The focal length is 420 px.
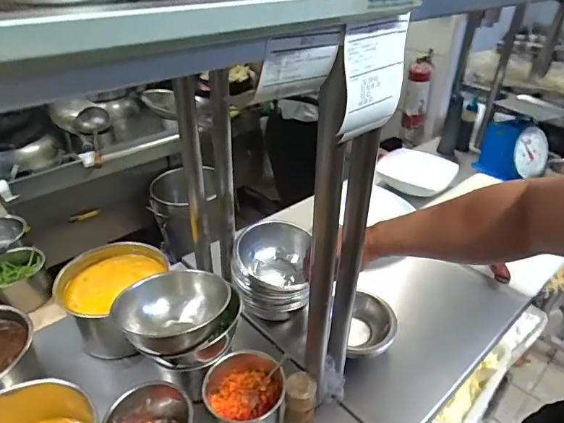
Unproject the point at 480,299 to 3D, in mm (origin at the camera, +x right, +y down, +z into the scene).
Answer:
(436, 194, 918)

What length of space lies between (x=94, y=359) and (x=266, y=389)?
333 mm

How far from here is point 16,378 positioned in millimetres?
671

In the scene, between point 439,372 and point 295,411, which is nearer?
point 295,411

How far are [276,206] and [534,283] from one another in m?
1.912

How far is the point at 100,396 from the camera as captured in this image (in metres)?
0.747

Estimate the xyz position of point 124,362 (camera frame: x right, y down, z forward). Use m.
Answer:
(-0.281, 0.270, 0.753)

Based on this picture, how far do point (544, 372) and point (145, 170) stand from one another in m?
1.819

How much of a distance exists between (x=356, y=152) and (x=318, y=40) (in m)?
0.279

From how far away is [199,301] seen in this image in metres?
0.680

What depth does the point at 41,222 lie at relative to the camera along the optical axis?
1.659 m

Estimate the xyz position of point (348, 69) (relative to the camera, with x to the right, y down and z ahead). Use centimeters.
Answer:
(5.4, -11.6, 34.2)

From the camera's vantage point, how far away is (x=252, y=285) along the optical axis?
2.390ft

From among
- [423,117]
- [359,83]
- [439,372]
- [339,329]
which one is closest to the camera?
[359,83]

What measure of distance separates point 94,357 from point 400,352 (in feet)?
2.085

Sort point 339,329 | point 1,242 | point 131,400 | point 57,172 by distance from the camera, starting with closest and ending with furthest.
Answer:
point 131,400 → point 339,329 → point 1,242 → point 57,172

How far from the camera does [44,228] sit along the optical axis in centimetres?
167.8

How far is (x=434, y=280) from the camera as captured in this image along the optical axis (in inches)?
35.42

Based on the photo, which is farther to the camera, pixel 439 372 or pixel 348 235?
pixel 439 372

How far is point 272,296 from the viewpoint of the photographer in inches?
28.73

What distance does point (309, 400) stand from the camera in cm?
61.2

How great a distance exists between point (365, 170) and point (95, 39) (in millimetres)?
473

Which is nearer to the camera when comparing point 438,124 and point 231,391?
point 231,391
